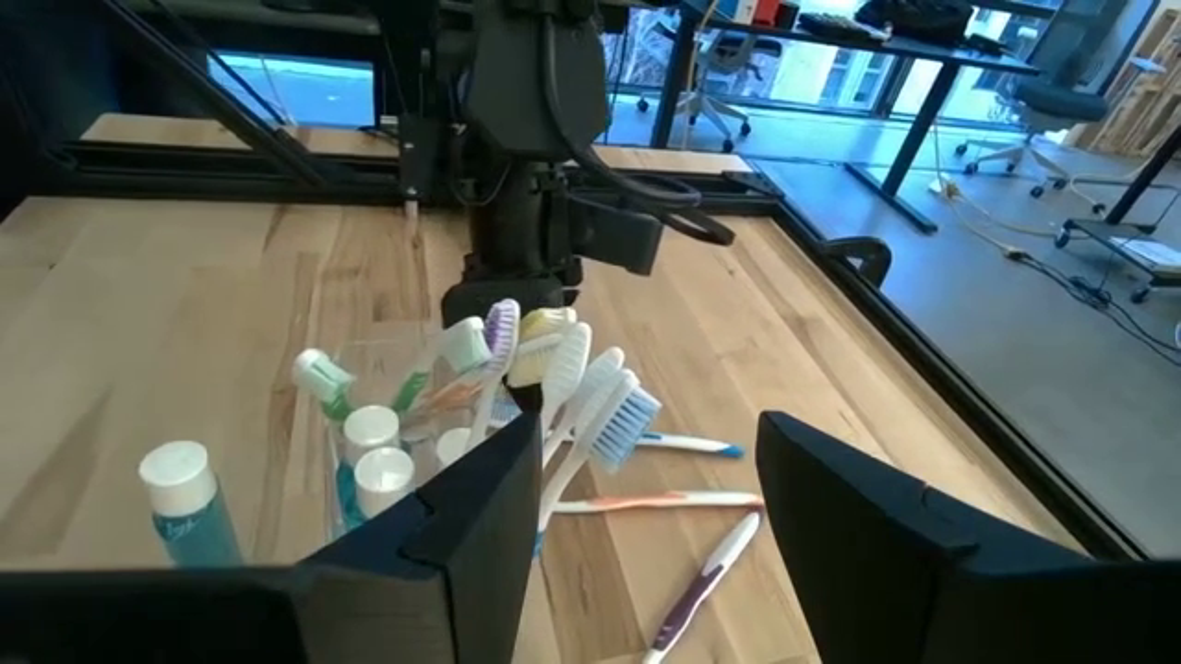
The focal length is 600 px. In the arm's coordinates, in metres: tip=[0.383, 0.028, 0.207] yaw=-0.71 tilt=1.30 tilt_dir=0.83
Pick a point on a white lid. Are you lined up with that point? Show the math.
White lid: pixel (178, 478)
Where the gripper would land if lowered vertically: below the picture
Offset right in the picture ≈ -0.159 m
Offset up in the picture ≈ 0.069 m
Picture right, in the arm's axes = (cos(yaw), sin(yaw)) = (cos(-0.71), sin(-0.71)) = (0.758, -0.652)
Picture up, in the arm's axes = (-sin(yaw), cos(yaw)) = (0.652, 0.758)
Move = offset right * picture right + offset up * picture up = -0.159 * (0.758, -0.652) + 0.069 * (0.652, 0.758) = (-0.076, 0.156) m
Goal = tip + move = (0.383, 0.028) + (-0.076, 0.156) = (0.307, 0.184) m
Distance to move = sqrt((-0.076)^2 + 0.156^2) = 0.174 m
Lined up (within 0.02 m)? 0.174 >= 0.02, so no
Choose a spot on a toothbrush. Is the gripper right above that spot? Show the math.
Toothbrush: pixel (724, 556)
Where the gripper would land if lowered vertically: below the picture
Offset right in the picture ≈ 0.084 m
Offset up in the picture ≈ 0.122 m
Picture right, in the arm's axes = (cos(yaw), sin(yaw)) = (cos(-0.71), sin(-0.71)) = (0.758, -0.652)
Picture up, in the arm's axes = (-sin(yaw), cos(yaw)) = (0.652, 0.758)
Move = offset right * picture right + offset up * picture up = 0.084 * (0.758, -0.652) + 0.122 * (0.652, 0.758) = (0.143, 0.038) m
Goal = tip + move = (0.383, 0.028) + (0.143, 0.038) = (0.526, 0.066) m
Distance to move = sqrt(0.143^2 + 0.038^2) = 0.148 m
Lined up (within 0.02 m)? 0.148 >= 0.02, so no
